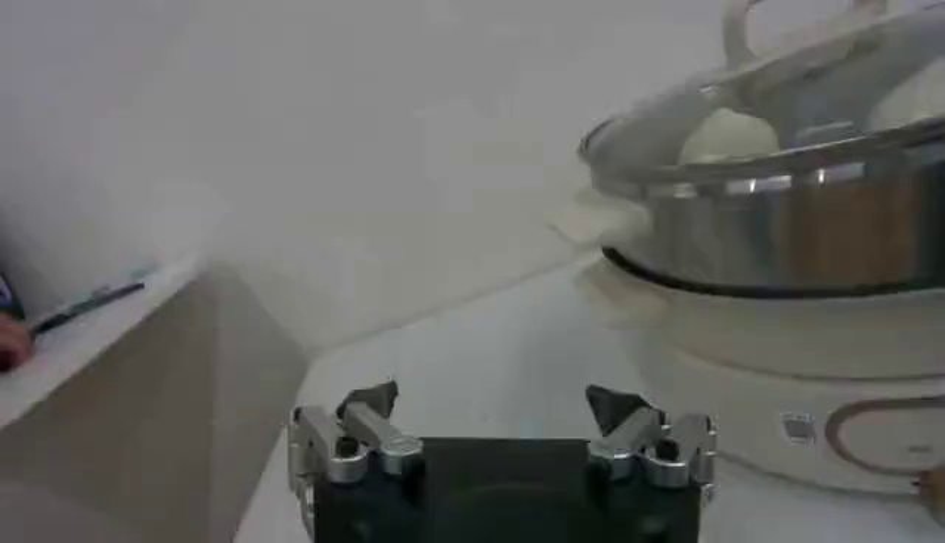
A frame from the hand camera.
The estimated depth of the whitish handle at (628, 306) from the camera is 31 cm.
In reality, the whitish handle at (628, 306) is 3 cm wide.
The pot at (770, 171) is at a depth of 21 cm.
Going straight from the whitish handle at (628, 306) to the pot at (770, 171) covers 12 cm.
